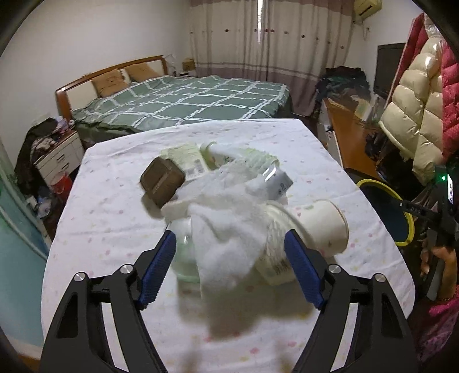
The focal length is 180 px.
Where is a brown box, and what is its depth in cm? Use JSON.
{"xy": [161, 180], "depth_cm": 25.0}
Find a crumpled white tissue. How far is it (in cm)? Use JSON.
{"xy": [229, 229], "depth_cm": 14.8}
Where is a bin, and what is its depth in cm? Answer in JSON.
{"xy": [376, 183], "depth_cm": 39.9}
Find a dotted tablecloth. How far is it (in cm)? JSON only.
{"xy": [114, 217], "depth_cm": 24.5}
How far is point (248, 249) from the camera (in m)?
0.138
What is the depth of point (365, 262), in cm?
18.7
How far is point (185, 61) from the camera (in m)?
2.780
